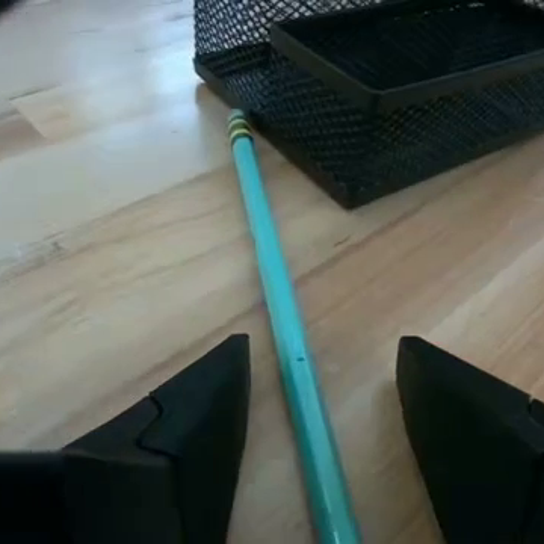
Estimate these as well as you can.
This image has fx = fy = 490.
how far the black organizer located at column 328, row 89 from gripper fingers
(in mm) -> approx. 83 millimetres
The teal pencil — depth? (in mm) -> approx. 85 millimetres
